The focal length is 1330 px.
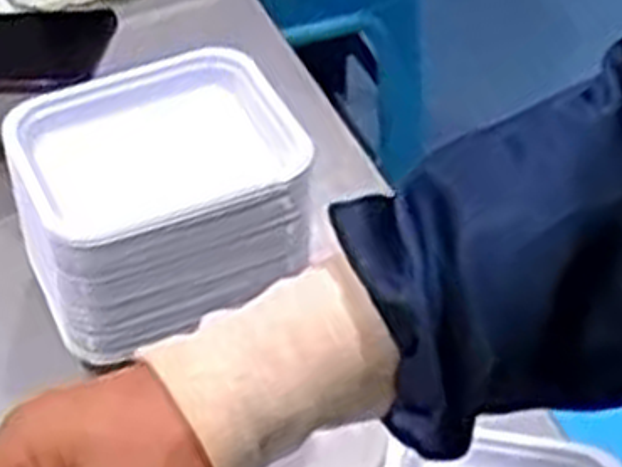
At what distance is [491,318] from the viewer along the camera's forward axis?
43.3 centimetres

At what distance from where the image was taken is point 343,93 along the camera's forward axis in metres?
2.010

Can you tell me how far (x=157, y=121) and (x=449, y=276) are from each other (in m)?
0.343

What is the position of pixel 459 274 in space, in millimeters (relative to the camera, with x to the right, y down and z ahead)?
(47, 13, 432)

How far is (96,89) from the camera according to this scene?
29.20 inches

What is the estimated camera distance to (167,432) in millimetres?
422

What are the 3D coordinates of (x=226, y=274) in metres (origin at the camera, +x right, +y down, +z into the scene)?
(-0.046, 0.022, 0.722)

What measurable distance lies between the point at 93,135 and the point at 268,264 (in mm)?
121

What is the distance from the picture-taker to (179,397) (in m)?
0.425

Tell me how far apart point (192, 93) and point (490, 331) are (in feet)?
1.184

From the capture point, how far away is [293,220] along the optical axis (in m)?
0.727

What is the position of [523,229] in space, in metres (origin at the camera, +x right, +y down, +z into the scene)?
(0.067, -0.002, 0.435)

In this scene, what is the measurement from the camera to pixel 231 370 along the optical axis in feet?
1.408

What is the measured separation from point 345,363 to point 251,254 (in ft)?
0.960

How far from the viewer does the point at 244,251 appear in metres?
0.720

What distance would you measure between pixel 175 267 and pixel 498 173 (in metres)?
0.286

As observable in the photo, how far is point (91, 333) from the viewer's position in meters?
0.703
